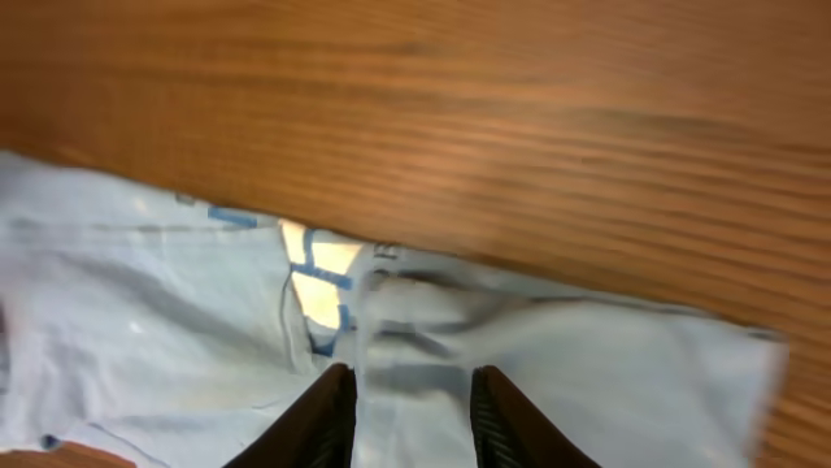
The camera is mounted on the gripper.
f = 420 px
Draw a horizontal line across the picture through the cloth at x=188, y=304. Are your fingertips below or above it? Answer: In the picture, the fingertips are below the cloth at x=188, y=304.
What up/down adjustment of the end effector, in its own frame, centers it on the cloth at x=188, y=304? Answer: Move 3.1in down.
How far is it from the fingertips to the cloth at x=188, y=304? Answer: Looks like 8.6in.
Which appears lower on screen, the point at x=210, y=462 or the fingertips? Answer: In the camera image, the point at x=210, y=462 appears lower than the fingertips.
